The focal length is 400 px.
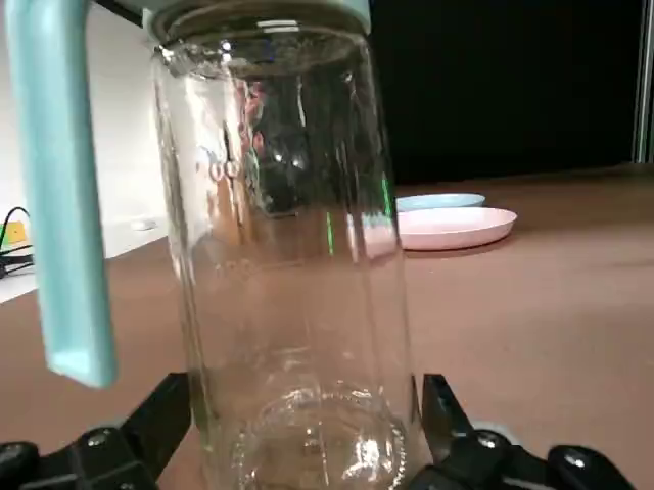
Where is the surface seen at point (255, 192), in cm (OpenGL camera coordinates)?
(-2.0, 1.6, -10.6)

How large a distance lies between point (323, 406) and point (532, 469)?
58mm

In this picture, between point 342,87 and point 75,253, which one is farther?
point 342,87

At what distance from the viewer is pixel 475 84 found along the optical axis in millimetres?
1137

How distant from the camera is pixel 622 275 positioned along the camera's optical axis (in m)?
0.31

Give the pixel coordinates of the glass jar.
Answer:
[285, 254]

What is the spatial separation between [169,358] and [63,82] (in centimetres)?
22.0

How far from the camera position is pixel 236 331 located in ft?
0.38

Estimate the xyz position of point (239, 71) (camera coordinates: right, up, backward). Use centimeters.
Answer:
(-2.3, 4.7, -10.3)

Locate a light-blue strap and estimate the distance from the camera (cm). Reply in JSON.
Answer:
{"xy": [61, 194], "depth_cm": 7.2}

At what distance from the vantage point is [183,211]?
0.11 metres

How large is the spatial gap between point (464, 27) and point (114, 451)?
1.29 metres

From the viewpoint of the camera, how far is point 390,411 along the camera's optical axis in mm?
130

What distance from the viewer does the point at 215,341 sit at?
0.378 feet

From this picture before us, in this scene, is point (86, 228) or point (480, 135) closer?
point (86, 228)

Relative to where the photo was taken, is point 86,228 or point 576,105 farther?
point 576,105

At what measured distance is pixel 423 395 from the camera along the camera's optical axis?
0.430ft

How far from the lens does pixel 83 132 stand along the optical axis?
0.07 metres

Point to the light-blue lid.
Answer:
(360, 9)

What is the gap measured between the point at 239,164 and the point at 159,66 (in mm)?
33
